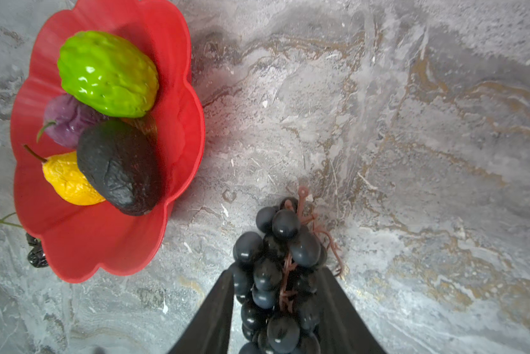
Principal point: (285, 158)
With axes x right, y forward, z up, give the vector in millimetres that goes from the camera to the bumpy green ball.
(-135, 175, 65)
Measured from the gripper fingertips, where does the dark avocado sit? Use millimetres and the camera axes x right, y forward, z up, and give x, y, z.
(-134, 89, 56)
